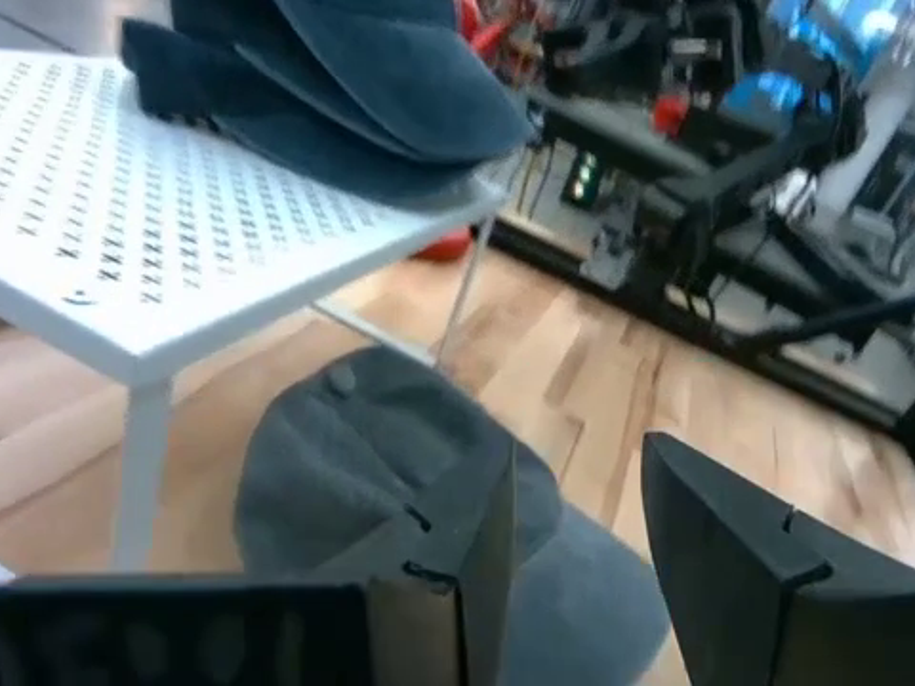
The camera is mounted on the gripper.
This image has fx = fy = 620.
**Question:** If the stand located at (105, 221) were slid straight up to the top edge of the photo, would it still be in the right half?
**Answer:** No.

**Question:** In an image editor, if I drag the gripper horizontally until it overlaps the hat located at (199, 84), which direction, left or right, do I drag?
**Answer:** Left.

